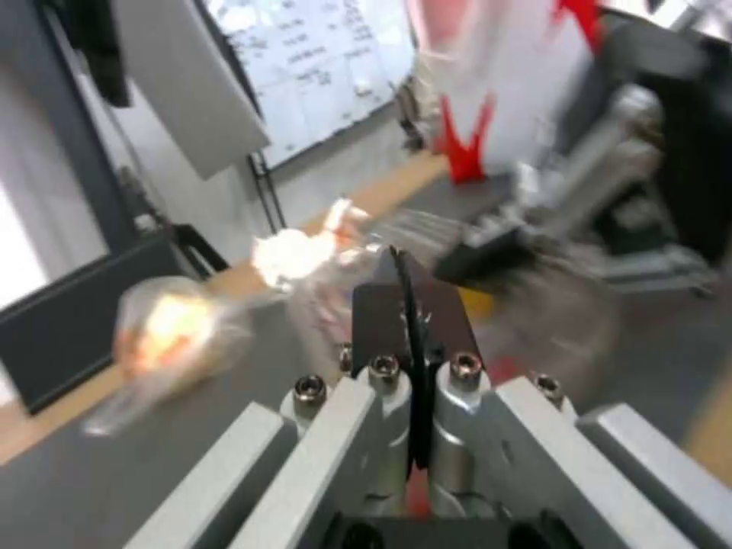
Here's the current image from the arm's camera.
Is the spot at pixel [442, 473] more in the foreground than the spot at pixel [263, 87]? Write 1 for yes and 0 for no.
1
Find the distance between the spot at pixel [585, 40] and the camera.
277 millimeters
the spot at pixel [616, 212] or the spot at pixel [354, 59] nearer to camera
the spot at pixel [616, 212]
Say which is nearer to the lens: the spot at pixel [371, 299] or the spot at pixel [115, 293].
the spot at pixel [371, 299]
Tell me the distance between the spot at pixel [263, 87] and the spot at pixel [115, 293].
2477 millimeters
